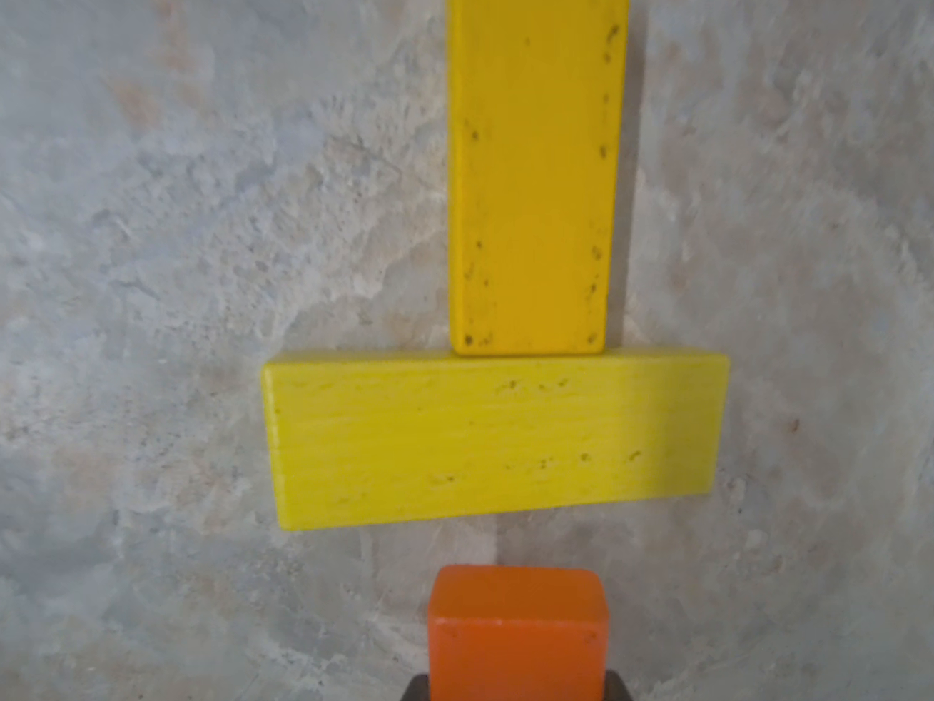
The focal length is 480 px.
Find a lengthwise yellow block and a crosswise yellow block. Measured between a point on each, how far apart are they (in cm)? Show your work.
Lengthwise yellow block: at (536, 157), depth ≈ 8.5 cm
Crosswise yellow block: at (495, 440), depth ≈ 9.4 cm
Difference in the image plane ≈ 4.8 cm
Depth difference = 9.4 − 8.5 = 0.9 cm
Total distance = √(difference in the image plane² + depth difference²) = √(4.8² + 0.9²) = 4.9 cm
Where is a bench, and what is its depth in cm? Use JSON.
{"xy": [67, 335], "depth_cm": 8.6}
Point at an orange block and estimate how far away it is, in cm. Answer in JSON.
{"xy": [516, 618], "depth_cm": 7.7}
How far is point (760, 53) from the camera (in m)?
0.10
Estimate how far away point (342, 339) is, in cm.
9.7
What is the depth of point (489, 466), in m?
0.10
